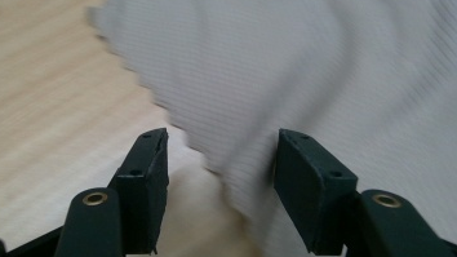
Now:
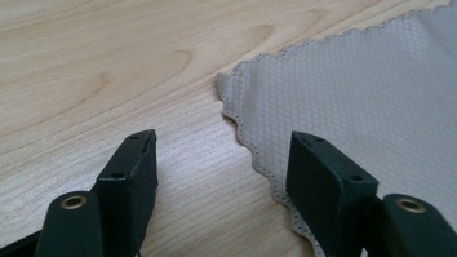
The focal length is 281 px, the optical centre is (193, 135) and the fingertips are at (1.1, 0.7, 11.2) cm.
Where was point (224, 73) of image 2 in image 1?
[96, 7]
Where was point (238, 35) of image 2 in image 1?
out of view
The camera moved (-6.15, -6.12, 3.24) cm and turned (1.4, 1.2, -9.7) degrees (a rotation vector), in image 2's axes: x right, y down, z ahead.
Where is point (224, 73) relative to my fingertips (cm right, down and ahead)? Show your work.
Match in image 1: (96, 7)
Lens distortion: small
Corrected for the turn = (96, 7) rotated by (-1.4, -1.2, 9.7) degrees = (113, -1)
Shift in x = 113 − 224 = -111 px
Pixels from centre = 113 − 193 = -80 px
Depth = (focal length × move right − pixels from centre × move ahead) / shift = (281 × (-6.15) − (-80) × 3.24) / (-111) = (-1728.15 − (-259.2)) / (-111) = -1468.95 / (-111) = 13.2 cm
Right of the camera = (x − centre x) × depth / focal length = (224 − 193) × 13.2 / 281 = 1.5 cm
Down from the camera = (y − centre y) × depth / focal length = (73 − 135) × 13.2 / 281 = -2.9 cm
Offset = (right, down, depth) − fingertips = (1.5, -2.9, 13.2) − (1.1, 0.7, 11.2) = (0.4, -3.6, 2.0) cm
Is that point where the fingertips would close? no
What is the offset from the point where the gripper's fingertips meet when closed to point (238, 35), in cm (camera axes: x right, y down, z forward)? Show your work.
Match in image 1: out of view, so can't triangulate
Depth ≈ 14.9 cm
Right of the camera = (x − centre x) × depth / focal length = (238 − 193) × 14.9 / 281 = 2.4 cm
Down from the camera = (y − centre y) × depth / focal length = (35 − 135) × 14.9 / 281 = -5.3 cm
Offset = (right, down, depth) − fingertips = (2.4, -5.3, 14.9) − (1.1, 0.7, 11.2) = (1.3, -6.0, 3.7) cm
Is that point where the fingertips would close? no
